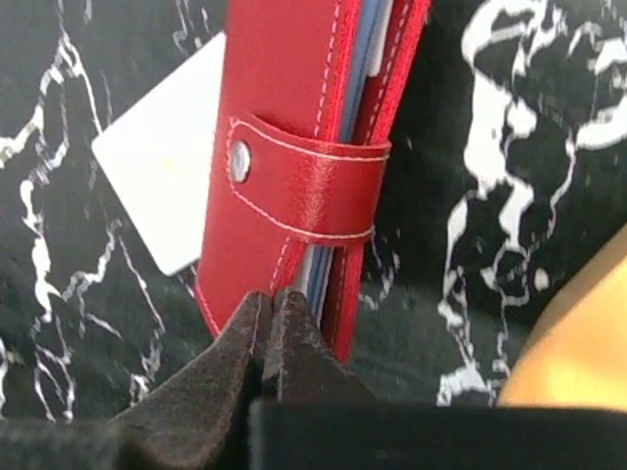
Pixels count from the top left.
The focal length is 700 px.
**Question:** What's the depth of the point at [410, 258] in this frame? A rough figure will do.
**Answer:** About 8 inches

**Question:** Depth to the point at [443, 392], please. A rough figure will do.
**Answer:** About 8 inches

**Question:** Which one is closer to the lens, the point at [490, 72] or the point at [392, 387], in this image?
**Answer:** The point at [490, 72]

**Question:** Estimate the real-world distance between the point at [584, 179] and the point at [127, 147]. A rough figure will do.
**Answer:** About 6 inches

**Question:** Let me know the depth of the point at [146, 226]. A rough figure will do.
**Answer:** About 10 inches

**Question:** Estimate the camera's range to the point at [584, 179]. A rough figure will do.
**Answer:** About 7 inches

